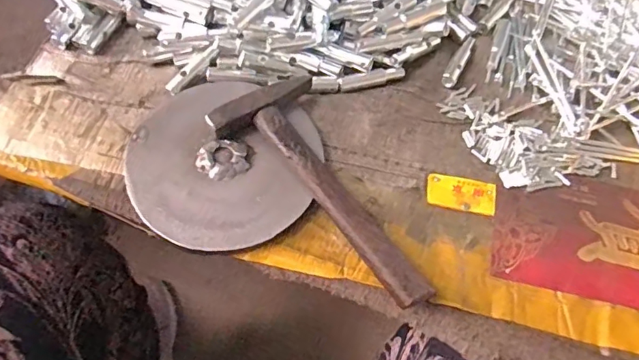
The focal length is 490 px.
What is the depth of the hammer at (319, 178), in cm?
31.5
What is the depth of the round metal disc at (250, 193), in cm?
32.9
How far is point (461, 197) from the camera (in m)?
0.33
